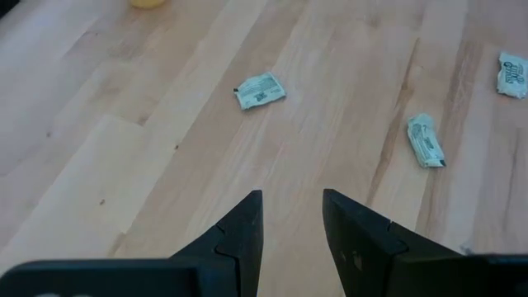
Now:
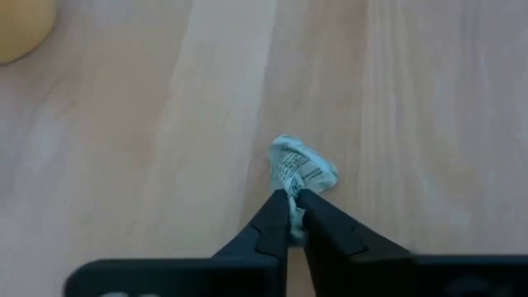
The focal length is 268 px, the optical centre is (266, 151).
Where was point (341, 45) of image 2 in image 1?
[280, 33]
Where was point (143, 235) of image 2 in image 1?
[183, 76]
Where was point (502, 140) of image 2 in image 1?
[324, 78]
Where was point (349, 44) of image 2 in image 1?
[284, 33]
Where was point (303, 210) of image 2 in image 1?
on the gripper
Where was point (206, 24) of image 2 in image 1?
[231, 12]
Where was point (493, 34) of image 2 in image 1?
[341, 43]
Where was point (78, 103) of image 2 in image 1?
[171, 29]
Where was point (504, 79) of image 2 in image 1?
[336, 59]
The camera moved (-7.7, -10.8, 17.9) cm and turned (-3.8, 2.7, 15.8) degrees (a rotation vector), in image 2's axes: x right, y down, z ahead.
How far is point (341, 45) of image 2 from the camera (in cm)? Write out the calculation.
In image 1: (280, 33)
Lens distortion: small
With the camera's turn undone = (280, 33) rotated by (3.8, -2.7, -15.8) degrees = (232, 14)
Parallax in x = 232 - 341 = -109 px
Pixels from centre = 232 - 266 = -34 px
Depth = (focal length · move right - pixels from centre · move ahead) / parallax = (268 · (-7.7) - (-34) · 17.9) / (-109) = (-2063.6 - (-608.6)) / (-109) = -1455 / (-109) = 13.3 cm
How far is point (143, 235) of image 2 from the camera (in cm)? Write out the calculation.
In image 1: (183, 76)
Lens distortion: small
With the camera's turn undone = (183, 76) rotated by (3.8, -2.7, -15.8) degrees = (147, 84)
Parallax in y = 84 - 235 = -151 px
Pixels from centre = 84 - 151 = -67 px
Depth = (focal length · move down - pixels from centre · move ahead) / parallax = (268 · (-10.8) - (-67) · 17.9) / (-151) = (-2894.4 - (-1199.3)) / (-151) = -1695.1 / (-151) = 11.2 cm
